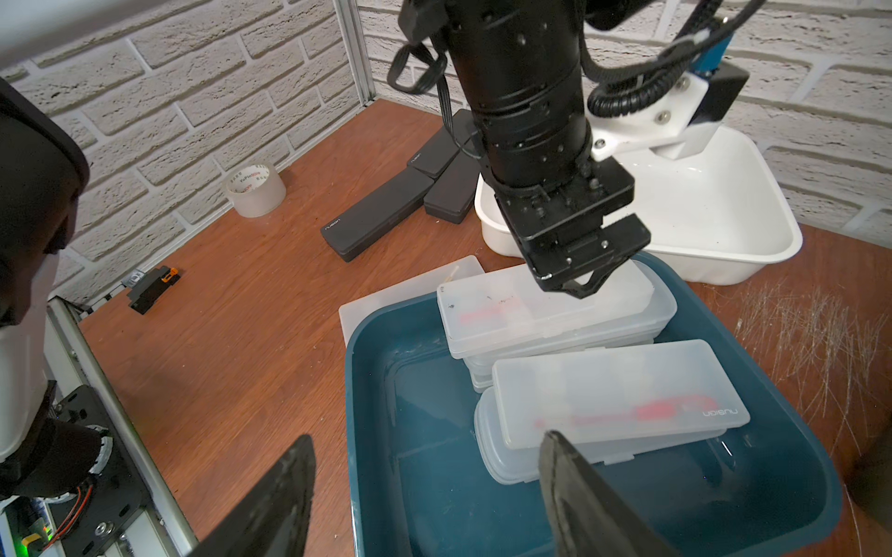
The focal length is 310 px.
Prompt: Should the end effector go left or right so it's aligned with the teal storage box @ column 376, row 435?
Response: left

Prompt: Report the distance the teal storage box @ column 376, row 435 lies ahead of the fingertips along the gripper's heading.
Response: 0.150 meters

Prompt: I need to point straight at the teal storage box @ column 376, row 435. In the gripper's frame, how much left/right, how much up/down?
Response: left: 0.057 meters, down: 0.187 meters

